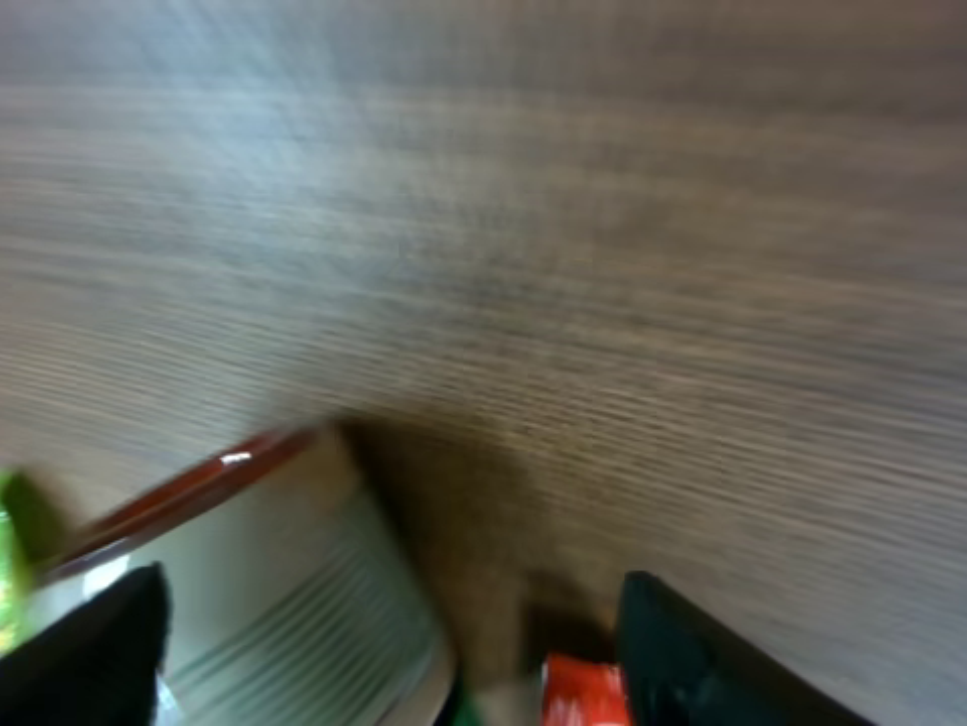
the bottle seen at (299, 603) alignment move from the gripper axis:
left: 1.8 cm, down: 2.2 cm
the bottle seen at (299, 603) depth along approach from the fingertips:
2.2 cm
